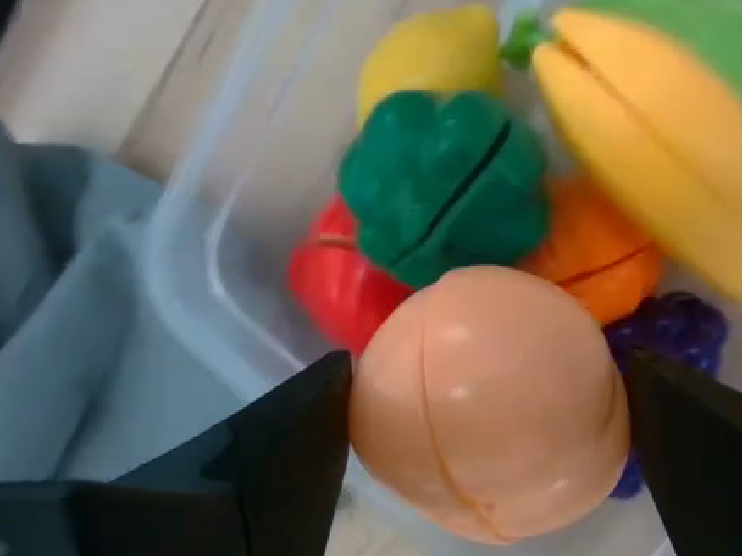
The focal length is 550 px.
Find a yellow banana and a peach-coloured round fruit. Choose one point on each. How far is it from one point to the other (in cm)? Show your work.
Yellow banana: at (683, 153), depth ≈ 10.6 cm
Peach-coloured round fruit: at (490, 405), depth ≈ 8.8 cm
Offset across the image ≈ 5.9 cm
Depth offset = 10.6 - 8.8 = 1.8 cm
Total distance = sqrt(offset across the image^2 + depth offset^2) = sqrt(5.9^2 + 1.8^2) = 6.2 cm
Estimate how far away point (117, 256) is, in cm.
19.3
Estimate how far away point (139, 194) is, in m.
0.214
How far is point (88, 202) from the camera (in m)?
0.224
